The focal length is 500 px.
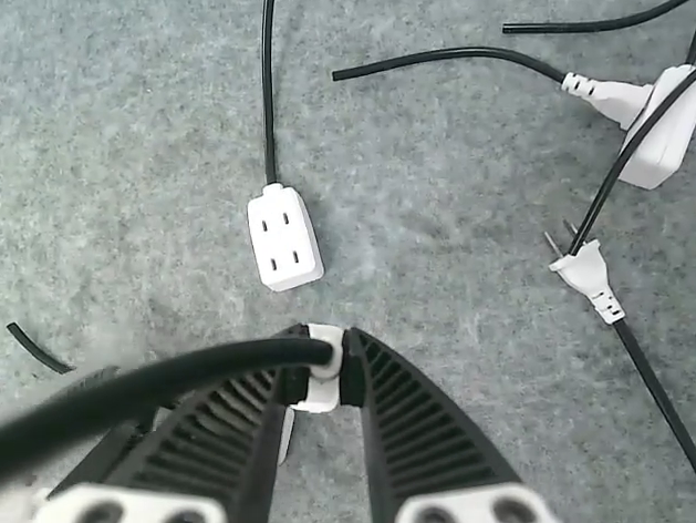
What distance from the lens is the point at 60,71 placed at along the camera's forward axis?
33.0 cm

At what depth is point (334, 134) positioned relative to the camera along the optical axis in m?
0.28

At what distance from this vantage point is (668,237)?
9.31 inches

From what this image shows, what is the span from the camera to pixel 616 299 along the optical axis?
23.7 centimetres

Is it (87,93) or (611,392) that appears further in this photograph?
(87,93)

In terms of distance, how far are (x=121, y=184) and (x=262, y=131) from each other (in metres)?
0.09

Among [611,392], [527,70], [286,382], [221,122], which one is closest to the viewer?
[286,382]

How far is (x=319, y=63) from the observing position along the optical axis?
29.0 centimetres

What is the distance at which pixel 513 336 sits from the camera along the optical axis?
0.800 feet

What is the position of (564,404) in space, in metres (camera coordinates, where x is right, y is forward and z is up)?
(0.103, 0.234, -0.068)

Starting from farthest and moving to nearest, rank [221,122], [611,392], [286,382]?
[221,122], [611,392], [286,382]

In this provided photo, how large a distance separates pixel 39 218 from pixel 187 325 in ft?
0.40

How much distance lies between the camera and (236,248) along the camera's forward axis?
283mm

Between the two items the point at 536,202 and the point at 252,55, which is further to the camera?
the point at 252,55

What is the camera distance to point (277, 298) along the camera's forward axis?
273 millimetres

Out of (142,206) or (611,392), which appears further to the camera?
(142,206)

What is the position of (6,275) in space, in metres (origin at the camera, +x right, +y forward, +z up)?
(-0.211, 0.315, -0.009)

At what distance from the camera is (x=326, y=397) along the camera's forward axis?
129 mm

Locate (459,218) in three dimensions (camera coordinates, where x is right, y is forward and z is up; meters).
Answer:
(0.058, 0.259, 0.022)

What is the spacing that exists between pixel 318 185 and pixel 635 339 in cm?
17.6

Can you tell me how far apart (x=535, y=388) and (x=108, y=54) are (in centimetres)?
32.0

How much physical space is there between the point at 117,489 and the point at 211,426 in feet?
0.07

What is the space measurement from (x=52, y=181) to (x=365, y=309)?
0.21 metres
